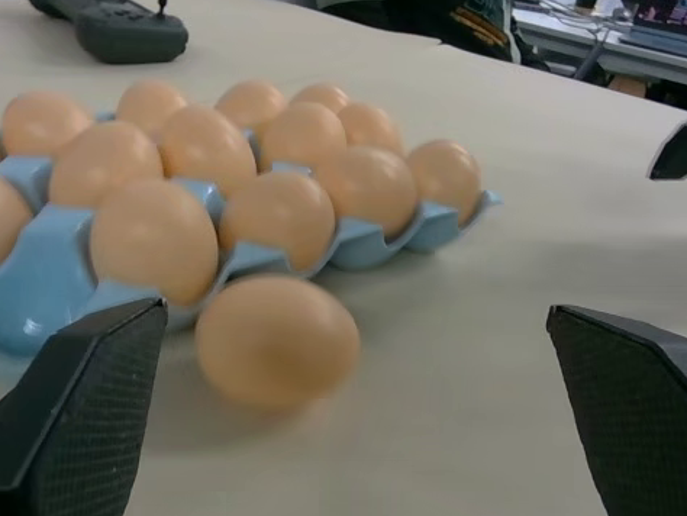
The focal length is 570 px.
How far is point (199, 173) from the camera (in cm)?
22.0
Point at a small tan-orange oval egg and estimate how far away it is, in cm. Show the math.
Location: (152, 232)
Edges: (95, 215), (218, 259)
Size in the image = √((218 - 95)² + (259 - 215)²) = 131 px
Physical size ≈ 4.0 cm
Distance = focal length × physical size / size in the image = 570 × 4.0 / 131 = 17.4 cm
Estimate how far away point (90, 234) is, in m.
0.18
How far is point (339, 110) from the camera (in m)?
0.30
